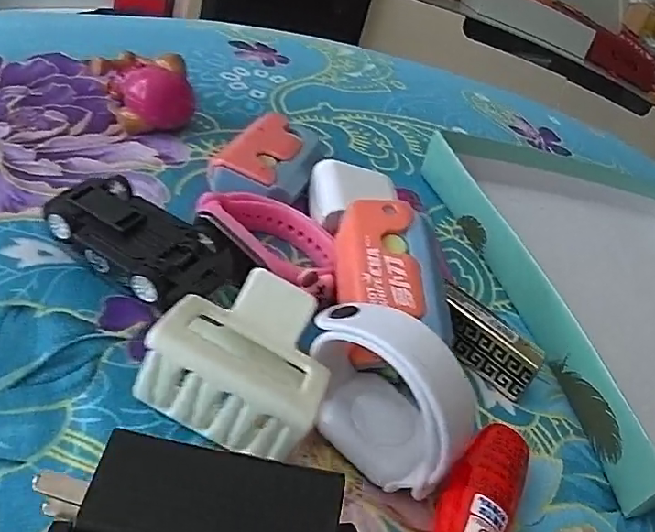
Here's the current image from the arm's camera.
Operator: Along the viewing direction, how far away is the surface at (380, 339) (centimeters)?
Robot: 15.9 centimeters.
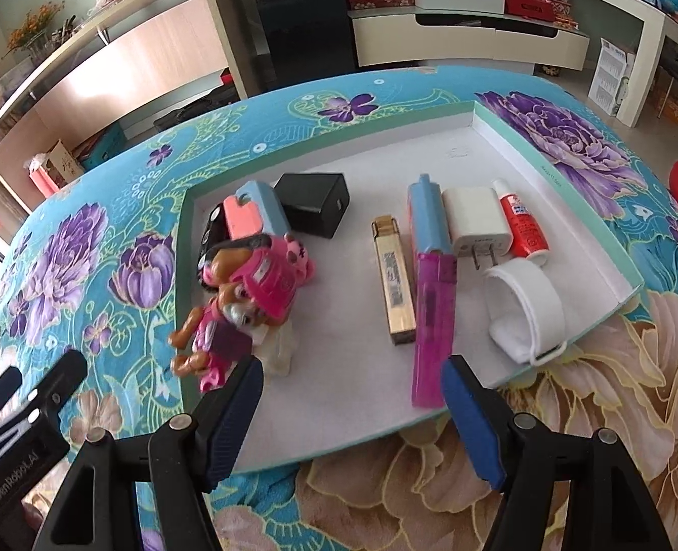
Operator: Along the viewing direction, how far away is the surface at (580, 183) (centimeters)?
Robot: 21.3 centimeters.
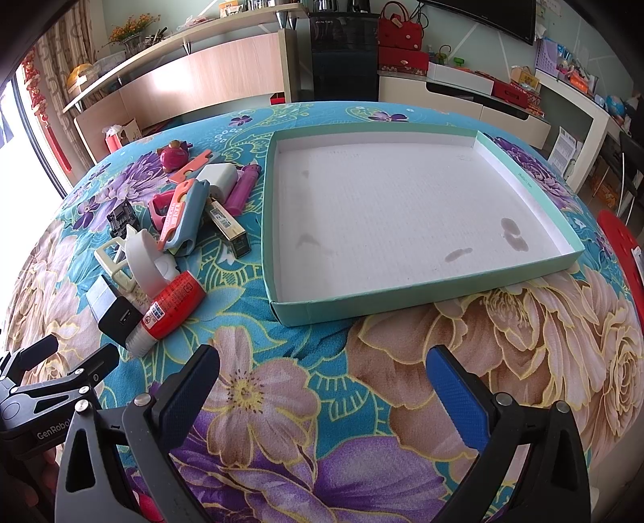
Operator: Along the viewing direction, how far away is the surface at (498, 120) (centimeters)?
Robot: 100.1 centimeters.
